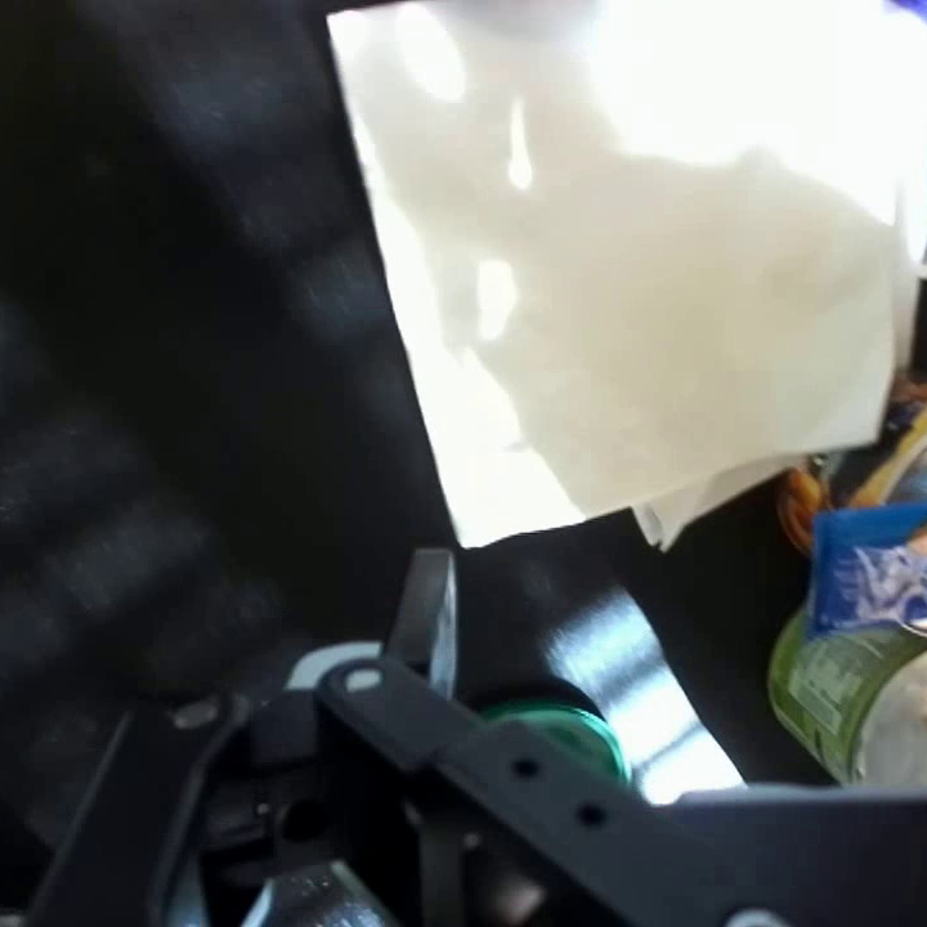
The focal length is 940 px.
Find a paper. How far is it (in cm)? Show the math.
Location: (635, 159)
Opposite edges: (387, 284), (907, 164)
Apparent size = √((907 − 387)² + (284 − 164)²) = 534 px
Actual size ≈ 18.1 cm
Depth = focal length × actual size ÷ apparent size = 940 × 18.1 ÷ 534 = 31.9 cm
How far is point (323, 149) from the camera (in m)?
0.287
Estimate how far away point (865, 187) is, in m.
0.319
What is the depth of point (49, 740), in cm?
32.6
